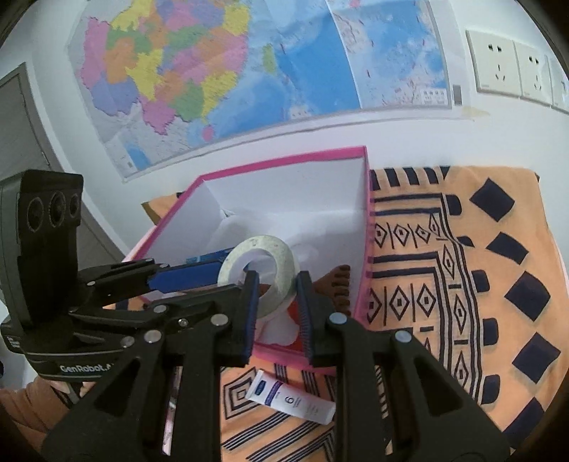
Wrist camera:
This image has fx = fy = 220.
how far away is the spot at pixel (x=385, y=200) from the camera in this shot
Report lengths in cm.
28.9 centimeters.

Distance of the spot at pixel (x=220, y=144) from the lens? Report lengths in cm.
38.7 centimeters.

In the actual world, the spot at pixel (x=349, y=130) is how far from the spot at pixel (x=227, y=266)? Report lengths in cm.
25.1 centimeters.

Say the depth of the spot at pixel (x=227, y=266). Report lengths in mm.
151 millimeters.

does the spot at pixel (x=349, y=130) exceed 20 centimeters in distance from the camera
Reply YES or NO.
YES.

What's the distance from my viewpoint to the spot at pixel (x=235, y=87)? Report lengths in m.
0.297 meters.

